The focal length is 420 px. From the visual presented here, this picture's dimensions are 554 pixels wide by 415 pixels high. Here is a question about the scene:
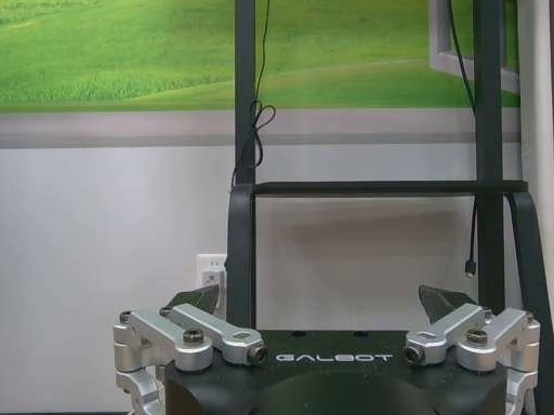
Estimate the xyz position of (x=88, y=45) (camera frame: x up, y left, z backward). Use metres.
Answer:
(0.395, 0.459, -1.040)

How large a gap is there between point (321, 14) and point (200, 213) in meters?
0.57

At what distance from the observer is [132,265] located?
104.2 cm

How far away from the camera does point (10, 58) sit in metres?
1.05

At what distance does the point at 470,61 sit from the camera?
0.99 metres

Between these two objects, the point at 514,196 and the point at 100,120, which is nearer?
the point at 514,196

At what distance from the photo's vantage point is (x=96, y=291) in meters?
1.05

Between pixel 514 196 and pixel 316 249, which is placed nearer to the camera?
pixel 514 196

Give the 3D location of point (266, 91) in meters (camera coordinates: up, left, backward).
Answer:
(0.282, 0.025, -1.023)

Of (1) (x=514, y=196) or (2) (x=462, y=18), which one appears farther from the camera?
(2) (x=462, y=18)

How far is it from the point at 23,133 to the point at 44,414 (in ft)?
2.22

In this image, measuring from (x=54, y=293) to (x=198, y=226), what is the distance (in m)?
0.39

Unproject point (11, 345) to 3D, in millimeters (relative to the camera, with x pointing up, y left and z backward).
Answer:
(-333, 640, -1057)

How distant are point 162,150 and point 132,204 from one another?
0.15 metres

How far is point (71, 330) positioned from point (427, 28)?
3.718 ft

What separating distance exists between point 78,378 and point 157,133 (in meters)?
0.62

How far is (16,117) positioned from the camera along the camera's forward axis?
104.9 cm

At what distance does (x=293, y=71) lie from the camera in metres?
1.02

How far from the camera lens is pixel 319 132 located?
3.341ft

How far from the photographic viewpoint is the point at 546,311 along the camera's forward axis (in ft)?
2.41

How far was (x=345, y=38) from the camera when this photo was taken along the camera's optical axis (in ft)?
3.32
